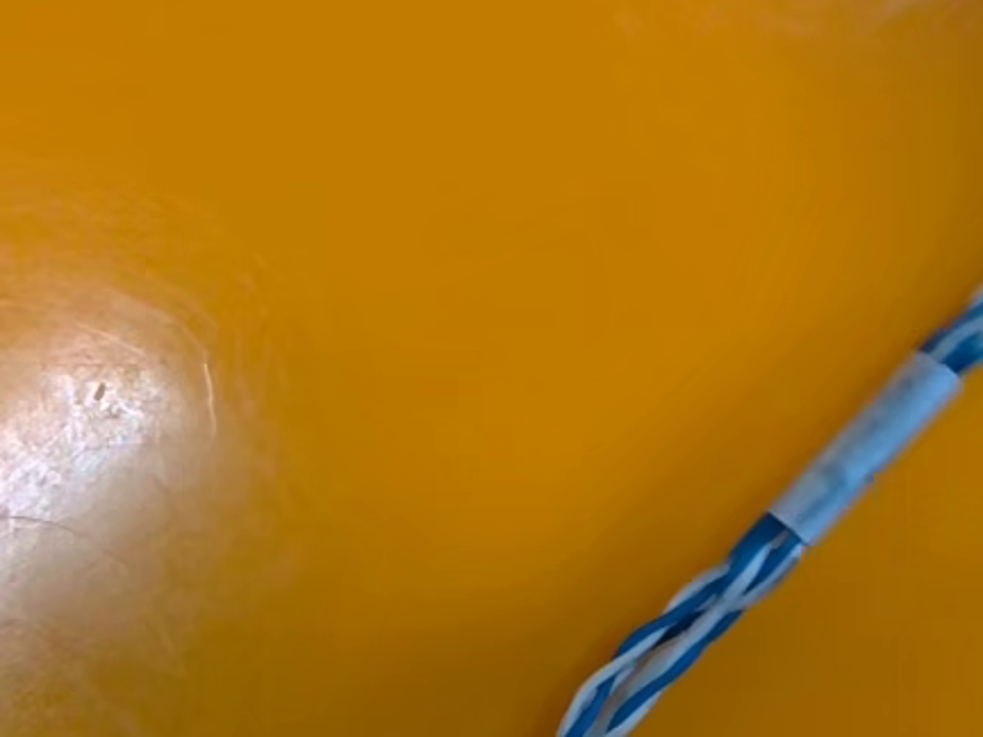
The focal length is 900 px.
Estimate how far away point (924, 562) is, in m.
0.092
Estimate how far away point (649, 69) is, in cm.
8.2
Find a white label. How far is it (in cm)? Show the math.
Pixel: (920, 390)
Opposite edges: (790, 529), (944, 364)
Span in the image = √((944 - 790)² + (529 - 364)²) = 226 px
Actual span ≈ 2.2 cm
Distance = focal length · actual span / span in the image = 900 · 2.2 / 226 = 8.8 cm
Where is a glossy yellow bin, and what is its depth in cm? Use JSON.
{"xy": [381, 258], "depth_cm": 8.6}
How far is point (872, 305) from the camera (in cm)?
8.6
